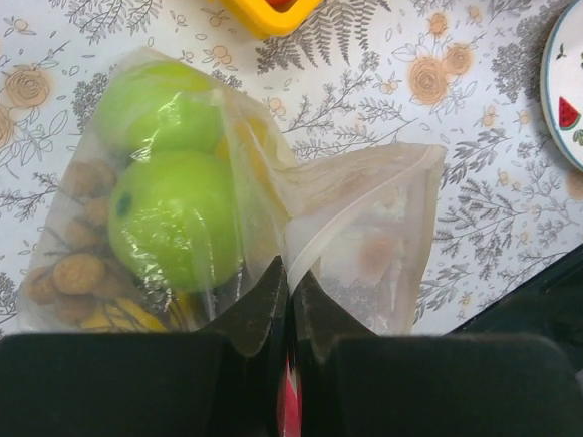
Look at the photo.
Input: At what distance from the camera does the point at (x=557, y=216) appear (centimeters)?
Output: 43 cm
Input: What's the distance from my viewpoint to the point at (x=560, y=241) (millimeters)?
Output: 428 mm
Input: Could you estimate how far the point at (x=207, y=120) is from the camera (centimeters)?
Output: 21 cm
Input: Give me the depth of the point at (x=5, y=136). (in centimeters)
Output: 28 cm
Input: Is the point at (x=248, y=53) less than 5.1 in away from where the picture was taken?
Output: nope
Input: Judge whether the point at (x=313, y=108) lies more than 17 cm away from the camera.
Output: yep
